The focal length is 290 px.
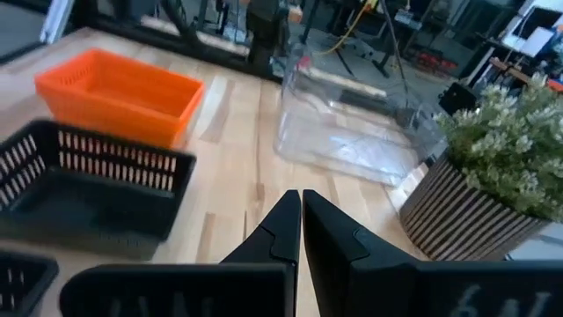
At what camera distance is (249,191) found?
0.35 meters

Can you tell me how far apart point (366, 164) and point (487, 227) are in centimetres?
17.4

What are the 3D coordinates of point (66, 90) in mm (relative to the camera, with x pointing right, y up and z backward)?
(-219, 68, -292)

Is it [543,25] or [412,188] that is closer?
[412,188]

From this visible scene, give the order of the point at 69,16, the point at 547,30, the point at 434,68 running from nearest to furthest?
the point at 69,16, the point at 547,30, the point at 434,68

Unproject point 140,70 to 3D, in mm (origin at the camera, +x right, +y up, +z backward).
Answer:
(-189, 117, -387)

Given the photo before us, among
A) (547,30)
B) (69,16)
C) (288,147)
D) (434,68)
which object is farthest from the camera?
(434,68)

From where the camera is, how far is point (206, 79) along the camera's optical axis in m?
0.54

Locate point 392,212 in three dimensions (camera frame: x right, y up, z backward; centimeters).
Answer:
(16.2, -8.0, -40.7)

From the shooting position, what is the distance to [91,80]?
0.38m

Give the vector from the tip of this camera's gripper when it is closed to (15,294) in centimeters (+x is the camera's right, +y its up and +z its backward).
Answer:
(-16.1, -6.0, -5.4)

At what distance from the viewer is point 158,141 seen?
0.32 m

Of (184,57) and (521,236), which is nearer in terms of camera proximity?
(521,236)

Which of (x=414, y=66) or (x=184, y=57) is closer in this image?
(x=184, y=57)

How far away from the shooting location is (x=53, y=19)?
0.48 m

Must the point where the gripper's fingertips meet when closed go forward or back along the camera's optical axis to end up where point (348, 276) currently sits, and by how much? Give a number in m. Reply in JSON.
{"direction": "back", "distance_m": 0.050}

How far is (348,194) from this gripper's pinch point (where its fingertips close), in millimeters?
316

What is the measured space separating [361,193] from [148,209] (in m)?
0.28

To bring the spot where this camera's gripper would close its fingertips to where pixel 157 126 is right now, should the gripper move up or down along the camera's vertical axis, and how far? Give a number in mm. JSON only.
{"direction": "up", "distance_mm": 51}

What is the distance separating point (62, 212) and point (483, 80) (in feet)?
12.84

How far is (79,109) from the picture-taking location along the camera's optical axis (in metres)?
0.30

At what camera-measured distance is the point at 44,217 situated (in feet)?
0.80

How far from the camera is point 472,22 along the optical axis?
3723 millimetres

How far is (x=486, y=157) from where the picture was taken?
28.4 cm

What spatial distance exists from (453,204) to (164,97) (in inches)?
15.53

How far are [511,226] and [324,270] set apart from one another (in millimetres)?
319

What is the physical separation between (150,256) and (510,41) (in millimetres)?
4160
